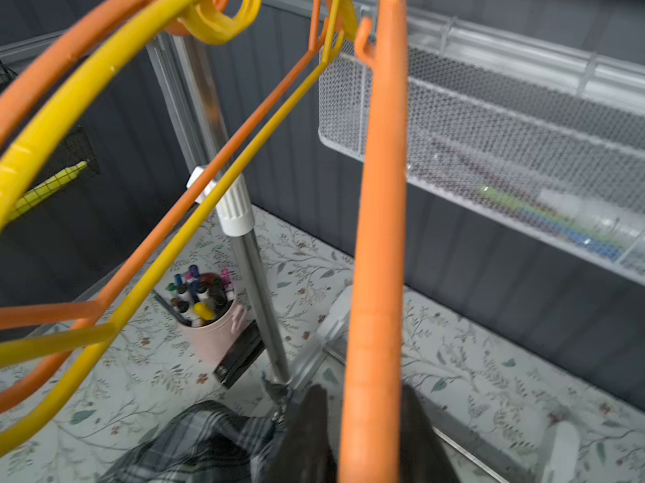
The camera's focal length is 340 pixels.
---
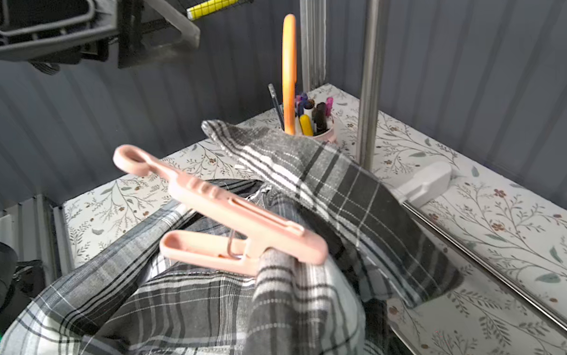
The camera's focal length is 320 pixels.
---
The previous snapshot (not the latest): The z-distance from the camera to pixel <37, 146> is 10.3 cm.
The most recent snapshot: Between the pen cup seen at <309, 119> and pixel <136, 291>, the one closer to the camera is pixel <136, 291>.
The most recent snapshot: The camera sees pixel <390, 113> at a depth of 75.8 cm.
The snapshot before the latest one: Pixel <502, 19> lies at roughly 30.2 cm from the camera.
